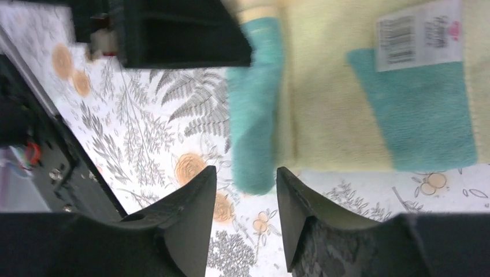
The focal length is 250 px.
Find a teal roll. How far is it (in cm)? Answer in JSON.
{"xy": [253, 121], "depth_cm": 17.2}
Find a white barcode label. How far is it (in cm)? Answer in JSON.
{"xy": [418, 34], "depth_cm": 13.7}
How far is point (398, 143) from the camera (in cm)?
14.9
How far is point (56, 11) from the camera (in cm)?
28.4
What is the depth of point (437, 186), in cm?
16.1
